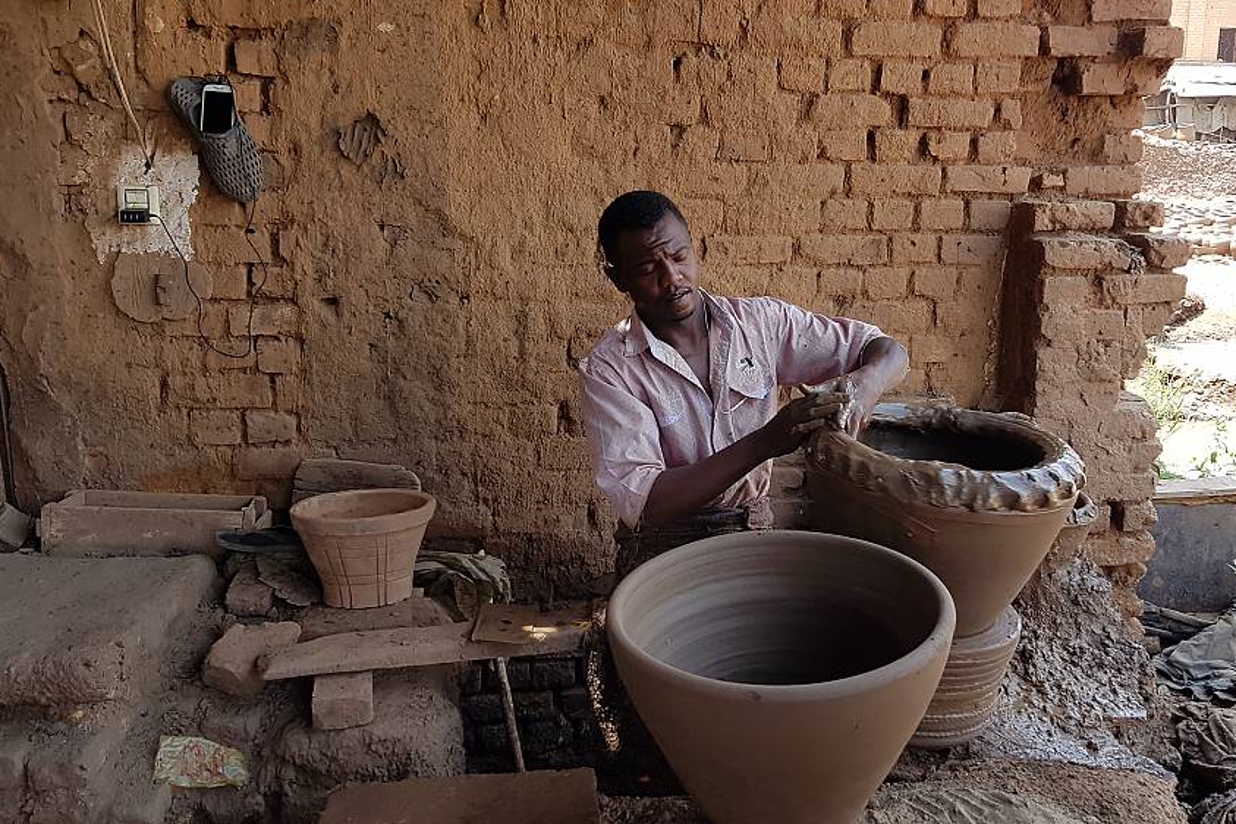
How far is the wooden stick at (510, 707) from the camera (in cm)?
290.8
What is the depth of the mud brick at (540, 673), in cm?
344.9
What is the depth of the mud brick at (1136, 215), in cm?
337.3
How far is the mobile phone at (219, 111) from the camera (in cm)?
302.3
